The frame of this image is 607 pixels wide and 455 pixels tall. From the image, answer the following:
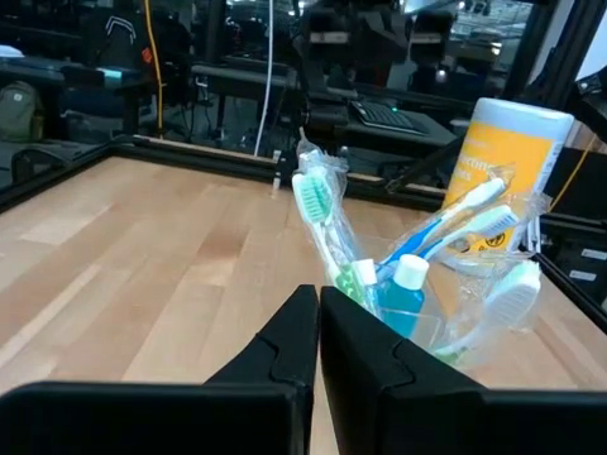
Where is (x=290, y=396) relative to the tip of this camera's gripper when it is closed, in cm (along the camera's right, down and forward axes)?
(-0.4, -0.6, -7.5)

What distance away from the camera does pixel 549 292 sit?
1.812 feet

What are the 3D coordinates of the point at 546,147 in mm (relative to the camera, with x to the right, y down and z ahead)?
(274, -91, 479)

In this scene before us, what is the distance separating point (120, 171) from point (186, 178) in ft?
0.36

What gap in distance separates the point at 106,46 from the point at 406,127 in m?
2.55

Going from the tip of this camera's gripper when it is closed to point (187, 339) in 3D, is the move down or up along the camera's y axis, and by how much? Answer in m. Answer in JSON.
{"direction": "down", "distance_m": 0.072}

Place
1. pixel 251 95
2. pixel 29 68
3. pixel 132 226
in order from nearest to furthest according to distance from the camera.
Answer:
pixel 132 226
pixel 251 95
pixel 29 68

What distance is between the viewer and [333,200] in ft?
0.77

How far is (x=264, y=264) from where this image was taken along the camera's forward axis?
18.58 inches

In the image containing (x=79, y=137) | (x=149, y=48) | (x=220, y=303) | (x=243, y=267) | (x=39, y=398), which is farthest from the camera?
(x=79, y=137)

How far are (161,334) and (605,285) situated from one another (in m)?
0.82

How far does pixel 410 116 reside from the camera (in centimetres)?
139.2

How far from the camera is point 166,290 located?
38.9cm

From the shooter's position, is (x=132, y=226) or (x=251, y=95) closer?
(x=132, y=226)

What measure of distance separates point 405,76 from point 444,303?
129.59 inches

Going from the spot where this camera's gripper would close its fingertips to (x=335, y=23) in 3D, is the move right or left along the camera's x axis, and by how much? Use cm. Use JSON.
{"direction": "right", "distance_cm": 3.5}

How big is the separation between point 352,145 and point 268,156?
0.28 meters

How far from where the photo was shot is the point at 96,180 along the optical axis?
61.3 cm

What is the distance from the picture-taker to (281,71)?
3.639ft

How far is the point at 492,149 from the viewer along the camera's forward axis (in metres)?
0.50

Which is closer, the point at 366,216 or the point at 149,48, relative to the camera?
the point at 366,216

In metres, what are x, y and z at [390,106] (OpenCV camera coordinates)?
(0.310, -0.437, 1.508)

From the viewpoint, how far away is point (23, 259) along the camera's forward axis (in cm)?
38.6

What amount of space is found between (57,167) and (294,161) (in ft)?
1.27

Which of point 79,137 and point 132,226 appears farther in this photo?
point 79,137

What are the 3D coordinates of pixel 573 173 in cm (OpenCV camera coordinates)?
(204.5, -40.7, 323.0)

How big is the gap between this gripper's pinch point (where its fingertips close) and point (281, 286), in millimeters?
329
